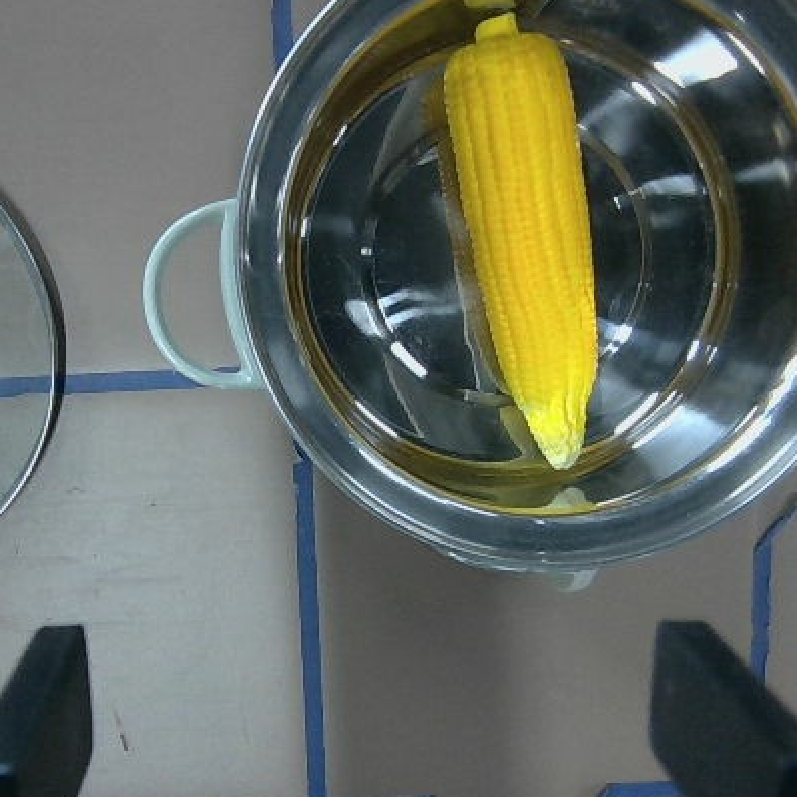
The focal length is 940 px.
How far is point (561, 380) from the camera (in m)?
0.390
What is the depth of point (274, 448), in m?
0.480
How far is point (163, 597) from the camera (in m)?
0.490
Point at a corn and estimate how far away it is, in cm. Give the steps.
Location: (510, 105)
Edges: (495, 16), (565, 468)
Size in pixels = sqrt((565 - 495)^2 + (468 - 16)^2) = 457 px
Physical size: about 18.8 cm
Distance from the camera = focal length * physical size / size in pixels = 940 * 18.8 / 457 = 38.7 cm
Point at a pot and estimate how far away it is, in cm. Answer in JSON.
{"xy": [729, 119], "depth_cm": 37.4}
